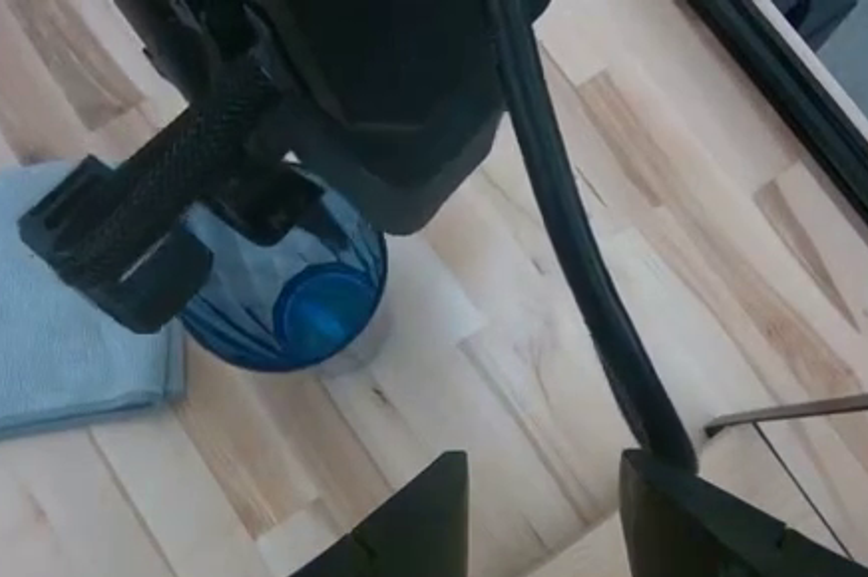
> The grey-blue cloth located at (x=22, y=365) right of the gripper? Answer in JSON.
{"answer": false}
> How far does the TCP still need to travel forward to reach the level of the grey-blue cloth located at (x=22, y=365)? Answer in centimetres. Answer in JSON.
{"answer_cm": 23.3}
